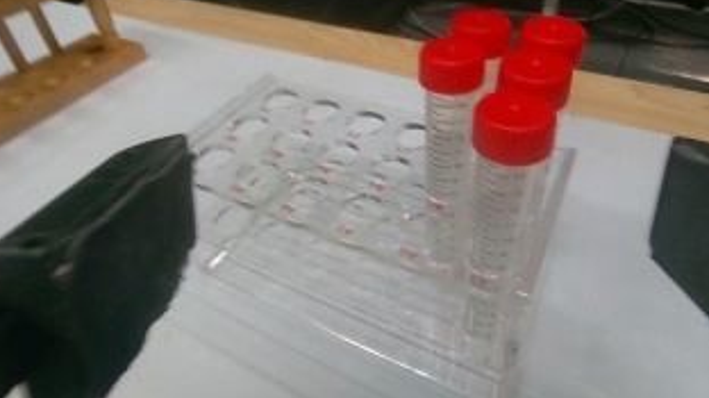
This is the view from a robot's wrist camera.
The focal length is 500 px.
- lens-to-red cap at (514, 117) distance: 12.3 centimeters.
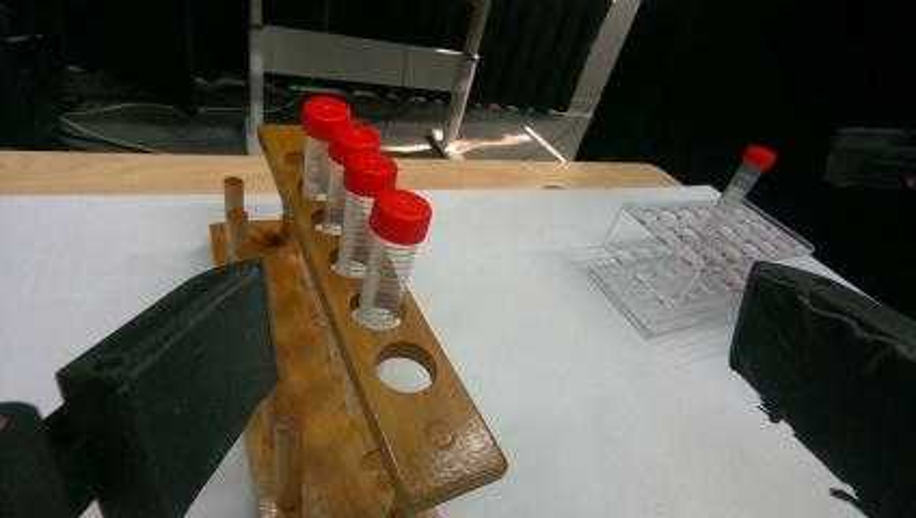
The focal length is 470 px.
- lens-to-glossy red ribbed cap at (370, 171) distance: 17.7 centimeters.
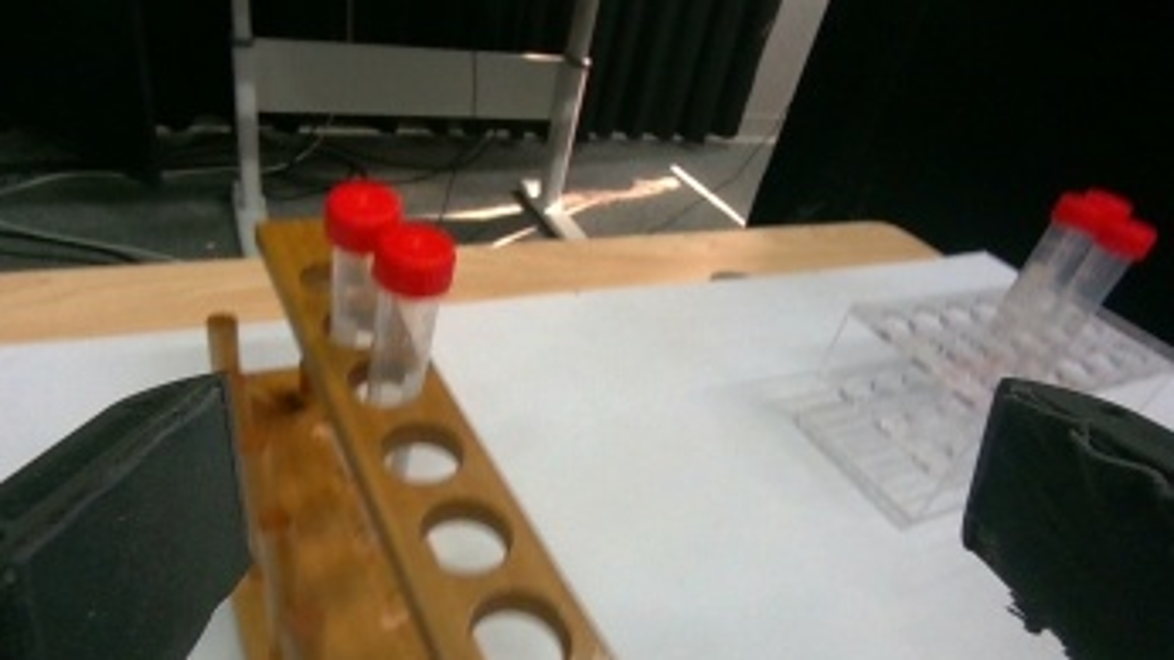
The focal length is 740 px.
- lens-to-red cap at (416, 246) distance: 19.1 centimeters.
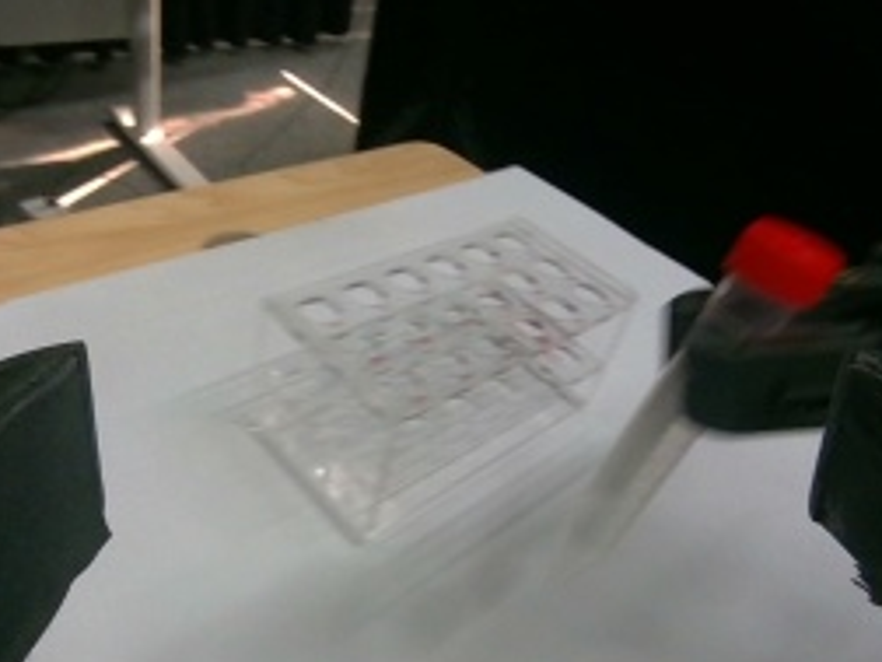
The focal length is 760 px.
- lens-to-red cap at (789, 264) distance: 16.2 centimeters.
